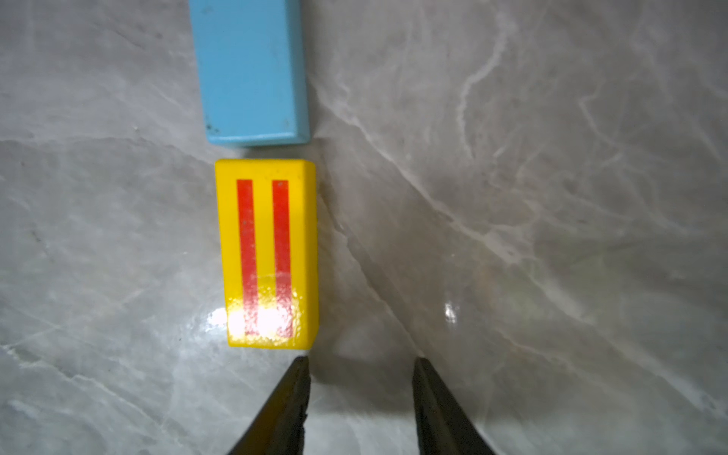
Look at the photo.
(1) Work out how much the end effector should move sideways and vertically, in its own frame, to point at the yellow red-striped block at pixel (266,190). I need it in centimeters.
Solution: 3.0 cm left and 6.2 cm up
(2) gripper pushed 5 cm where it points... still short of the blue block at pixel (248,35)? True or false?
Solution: False
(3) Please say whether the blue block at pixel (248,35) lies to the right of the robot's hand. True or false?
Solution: False
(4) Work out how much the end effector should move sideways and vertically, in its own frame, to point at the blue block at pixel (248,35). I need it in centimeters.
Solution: 3.3 cm left and 10.1 cm up
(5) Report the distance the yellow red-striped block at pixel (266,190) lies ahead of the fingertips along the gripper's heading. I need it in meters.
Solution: Roughly 0.012 m
